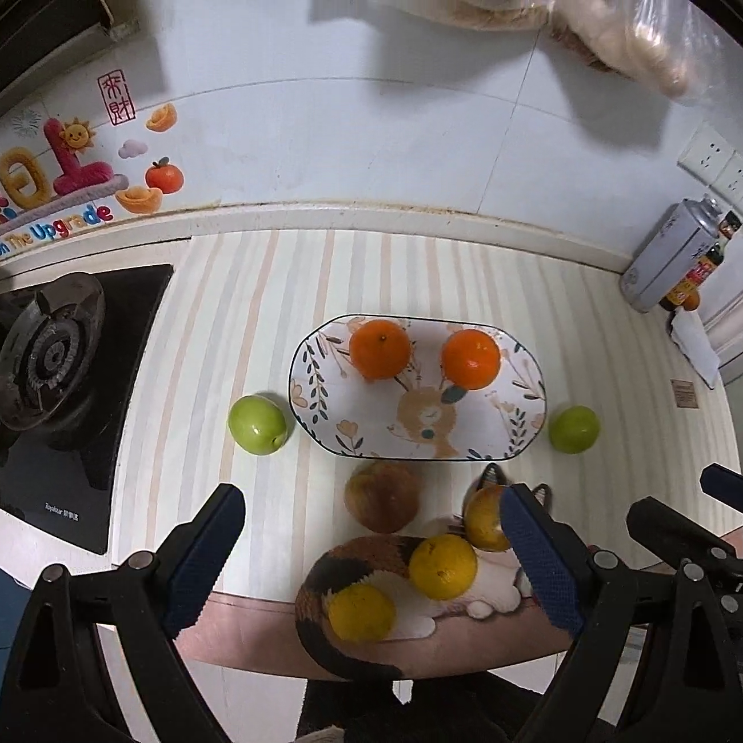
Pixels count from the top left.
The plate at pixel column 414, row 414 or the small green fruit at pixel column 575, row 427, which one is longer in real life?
the plate
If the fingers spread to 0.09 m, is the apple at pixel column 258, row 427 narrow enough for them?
yep
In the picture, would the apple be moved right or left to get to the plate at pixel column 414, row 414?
right
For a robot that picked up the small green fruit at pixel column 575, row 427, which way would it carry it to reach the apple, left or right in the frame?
left
